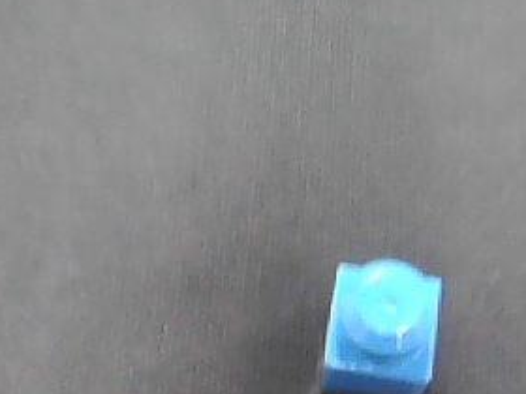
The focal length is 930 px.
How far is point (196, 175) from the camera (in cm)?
33.3
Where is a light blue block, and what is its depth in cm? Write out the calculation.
Pixel: (382, 334)
Edge pixels: (329, 322), (435, 332)
Span in pixels = √((435 - 329)² + (332 - 322)²) = 106 px
Physical span ≈ 3.0 cm
Distance from the camera = focal length · physical span / span in pixels = 930 · 3.0 / 106 = 26.3 cm
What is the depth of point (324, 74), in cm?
34.8
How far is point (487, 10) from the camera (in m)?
0.359
